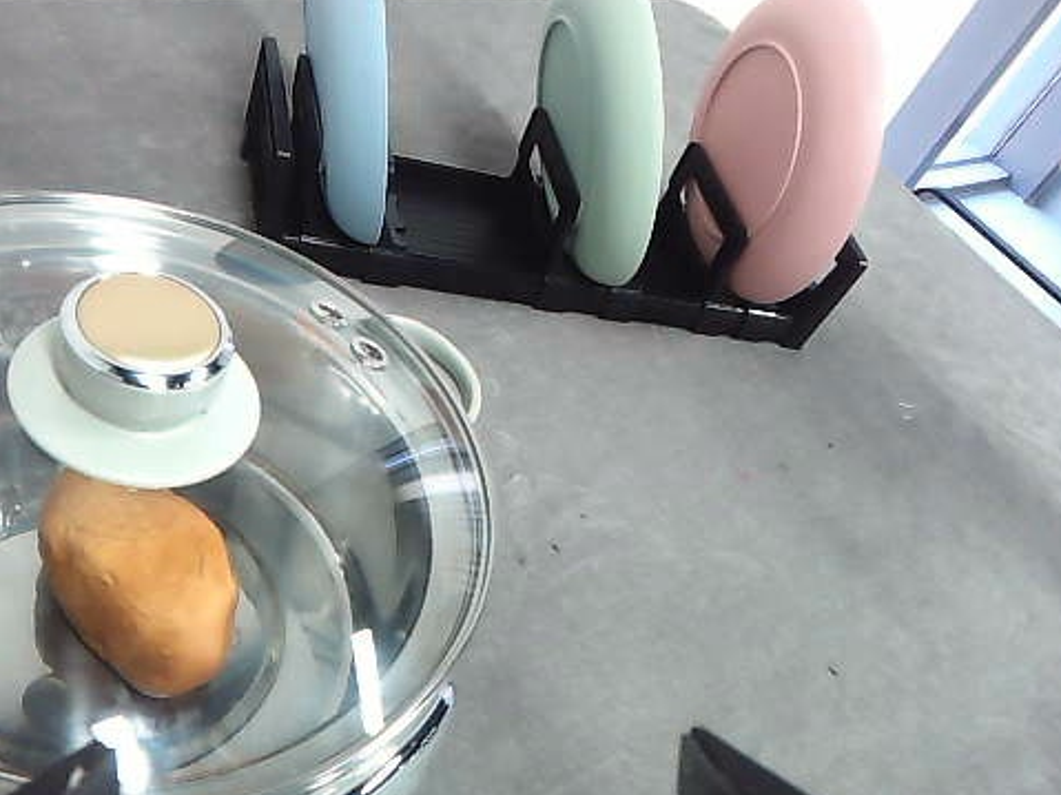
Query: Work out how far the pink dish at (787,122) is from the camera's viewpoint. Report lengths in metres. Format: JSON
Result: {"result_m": 0.621}
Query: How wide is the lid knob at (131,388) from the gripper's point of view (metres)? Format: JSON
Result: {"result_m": 0.060}
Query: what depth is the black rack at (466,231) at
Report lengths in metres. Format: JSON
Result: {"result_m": 0.693}
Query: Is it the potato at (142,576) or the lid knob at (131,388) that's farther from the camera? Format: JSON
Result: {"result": "potato"}
